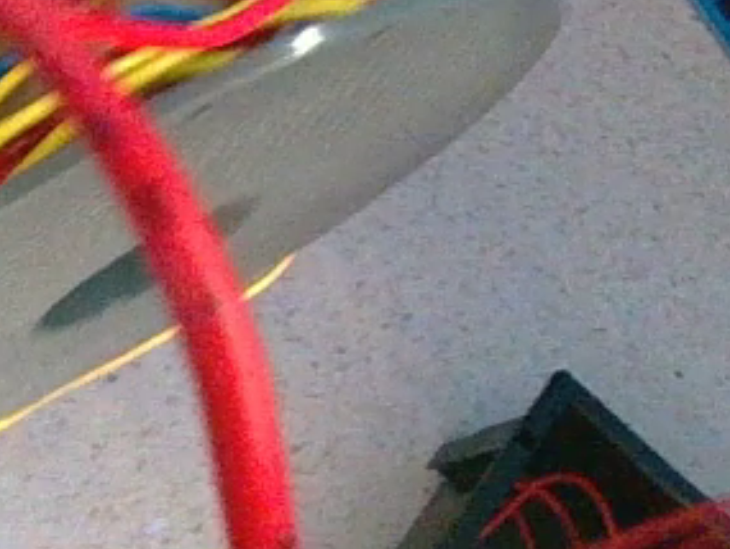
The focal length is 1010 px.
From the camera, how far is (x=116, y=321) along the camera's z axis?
245mm

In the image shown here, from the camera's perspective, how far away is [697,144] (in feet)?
1.894

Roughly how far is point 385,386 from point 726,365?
18.8cm

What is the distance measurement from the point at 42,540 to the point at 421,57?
29.6 centimetres

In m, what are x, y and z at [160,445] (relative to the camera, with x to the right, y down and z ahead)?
(-0.087, 0.072, 0.420)

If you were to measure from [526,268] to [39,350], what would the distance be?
330mm

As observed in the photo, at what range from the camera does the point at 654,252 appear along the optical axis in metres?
0.544

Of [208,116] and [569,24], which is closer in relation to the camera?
[208,116]

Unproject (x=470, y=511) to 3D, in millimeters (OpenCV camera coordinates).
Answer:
(37, 87, 380)

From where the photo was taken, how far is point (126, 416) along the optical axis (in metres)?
0.419

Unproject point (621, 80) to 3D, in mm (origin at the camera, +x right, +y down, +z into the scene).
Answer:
(140, -107, 572)

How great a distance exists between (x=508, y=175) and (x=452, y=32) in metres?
0.362

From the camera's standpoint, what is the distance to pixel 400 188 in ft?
1.640

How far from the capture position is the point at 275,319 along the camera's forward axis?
456 millimetres

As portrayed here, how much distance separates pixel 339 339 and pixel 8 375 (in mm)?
254

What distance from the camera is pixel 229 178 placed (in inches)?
6.92

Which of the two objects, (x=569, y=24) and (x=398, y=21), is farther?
(x=569, y=24)

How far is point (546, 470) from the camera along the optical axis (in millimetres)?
426

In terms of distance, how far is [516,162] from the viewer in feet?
1.738

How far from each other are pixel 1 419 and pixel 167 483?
17.6 centimetres
